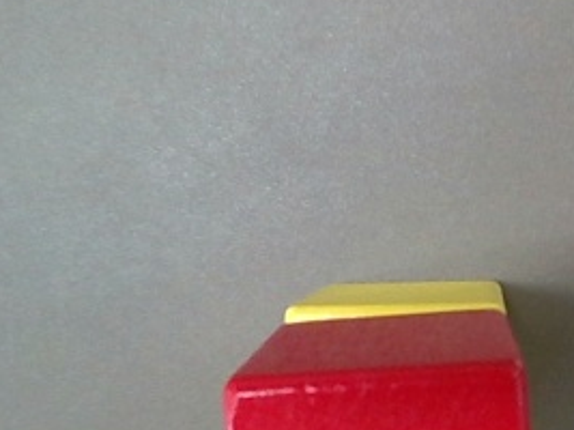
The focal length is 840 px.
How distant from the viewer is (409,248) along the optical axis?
230 millimetres

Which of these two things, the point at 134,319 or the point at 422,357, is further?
the point at 134,319

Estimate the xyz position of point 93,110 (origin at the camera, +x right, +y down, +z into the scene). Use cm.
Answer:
(-5.3, -2.9, 25.0)

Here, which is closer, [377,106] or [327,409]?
[327,409]

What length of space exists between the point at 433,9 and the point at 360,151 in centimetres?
4.3

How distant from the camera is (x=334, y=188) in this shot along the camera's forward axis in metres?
0.23

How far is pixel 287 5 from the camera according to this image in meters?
0.23

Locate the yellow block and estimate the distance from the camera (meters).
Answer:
(396, 302), 0.190 meters

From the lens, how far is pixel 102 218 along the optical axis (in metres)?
0.25

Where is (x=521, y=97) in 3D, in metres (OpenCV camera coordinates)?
(0.063, -0.032, 0.221)

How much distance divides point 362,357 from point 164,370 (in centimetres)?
12.1

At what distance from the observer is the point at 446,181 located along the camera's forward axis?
22.7cm

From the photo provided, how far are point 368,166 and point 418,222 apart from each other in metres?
0.02

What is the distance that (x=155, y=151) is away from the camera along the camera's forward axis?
247mm

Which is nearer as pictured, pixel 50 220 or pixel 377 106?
pixel 377 106

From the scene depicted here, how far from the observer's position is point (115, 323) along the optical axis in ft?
0.83

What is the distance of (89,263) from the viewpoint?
25.3 cm
